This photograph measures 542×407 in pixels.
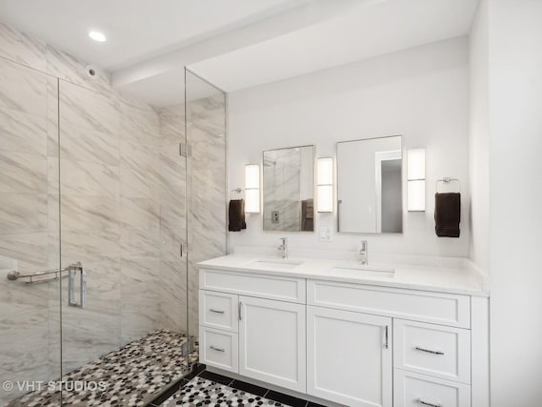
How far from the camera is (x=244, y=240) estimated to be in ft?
8.93

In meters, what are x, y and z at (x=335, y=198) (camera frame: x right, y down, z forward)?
(0.54, -0.04, 2.35)

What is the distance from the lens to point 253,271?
2.04 metres

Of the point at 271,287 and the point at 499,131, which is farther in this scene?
the point at 271,287

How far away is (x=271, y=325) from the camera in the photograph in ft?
6.56

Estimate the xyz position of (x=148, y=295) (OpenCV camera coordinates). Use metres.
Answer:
(-0.89, 0.67, 2.07)

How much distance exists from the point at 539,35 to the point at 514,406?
1.80m

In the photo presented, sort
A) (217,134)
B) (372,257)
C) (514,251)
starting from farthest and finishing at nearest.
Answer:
(217,134) > (372,257) > (514,251)

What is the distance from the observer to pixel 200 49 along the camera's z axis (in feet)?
7.22

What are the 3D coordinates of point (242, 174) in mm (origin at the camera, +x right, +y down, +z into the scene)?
(-272, -274, 2735)

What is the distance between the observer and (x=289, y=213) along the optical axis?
253 centimetres

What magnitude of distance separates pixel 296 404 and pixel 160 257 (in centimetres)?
139

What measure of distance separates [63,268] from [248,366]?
1.37m

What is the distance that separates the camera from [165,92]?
232 centimetres

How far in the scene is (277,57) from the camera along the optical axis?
2171 mm

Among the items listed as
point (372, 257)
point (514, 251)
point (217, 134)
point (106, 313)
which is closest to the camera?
point (514, 251)

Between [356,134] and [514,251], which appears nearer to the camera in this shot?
[514,251]

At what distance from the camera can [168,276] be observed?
2224 mm

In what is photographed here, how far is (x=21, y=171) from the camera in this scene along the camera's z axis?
4.70 ft

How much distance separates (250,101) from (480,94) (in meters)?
1.81

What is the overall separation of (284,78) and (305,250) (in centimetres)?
152

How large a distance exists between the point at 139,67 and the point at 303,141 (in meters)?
1.50
